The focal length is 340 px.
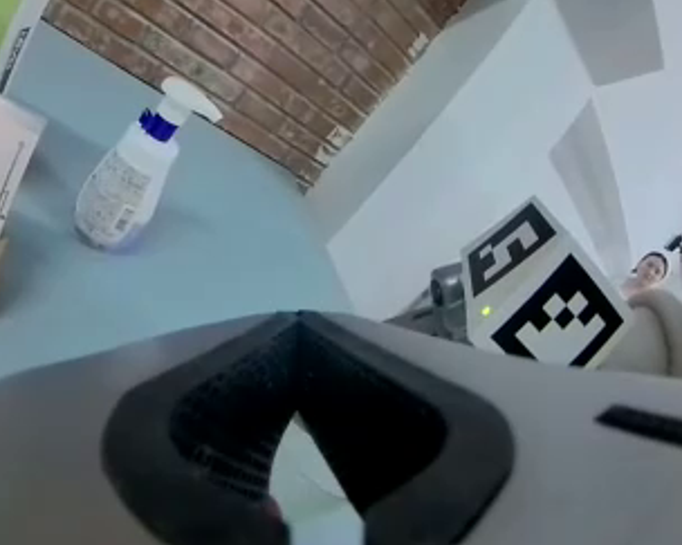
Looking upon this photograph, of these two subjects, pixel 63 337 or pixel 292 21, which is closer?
pixel 63 337

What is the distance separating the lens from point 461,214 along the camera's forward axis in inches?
34.46

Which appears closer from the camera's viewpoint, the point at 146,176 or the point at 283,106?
the point at 146,176

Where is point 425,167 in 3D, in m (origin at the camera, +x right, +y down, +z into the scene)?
(0.190, -0.222, 0.718)

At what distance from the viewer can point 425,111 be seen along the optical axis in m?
0.669

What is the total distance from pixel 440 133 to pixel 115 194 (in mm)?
634

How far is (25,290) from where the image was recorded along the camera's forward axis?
7.75 inches

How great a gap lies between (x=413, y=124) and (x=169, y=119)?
0.591 m

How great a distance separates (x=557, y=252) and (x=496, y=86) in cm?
66.4

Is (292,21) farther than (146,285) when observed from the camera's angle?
Yes

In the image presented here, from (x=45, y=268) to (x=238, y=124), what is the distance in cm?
57.1

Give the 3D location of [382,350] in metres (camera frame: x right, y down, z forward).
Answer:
(0.011, 0.021, 0.094)

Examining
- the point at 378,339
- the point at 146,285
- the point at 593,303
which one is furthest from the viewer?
the point at 146,285

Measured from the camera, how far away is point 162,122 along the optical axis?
0.210 meters

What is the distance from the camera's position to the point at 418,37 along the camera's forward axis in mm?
673

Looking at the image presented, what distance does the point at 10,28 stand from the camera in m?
0.110

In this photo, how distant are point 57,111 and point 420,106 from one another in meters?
0.684

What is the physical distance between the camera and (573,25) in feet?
1.915

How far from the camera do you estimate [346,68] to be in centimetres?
67.2

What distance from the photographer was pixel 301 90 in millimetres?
675

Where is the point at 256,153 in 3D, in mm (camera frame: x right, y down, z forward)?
(-195, -269, 735)

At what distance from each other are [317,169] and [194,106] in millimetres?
659

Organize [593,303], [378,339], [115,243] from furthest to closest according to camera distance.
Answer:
1. [115,243]
2. [593,303]
3. [378,339]
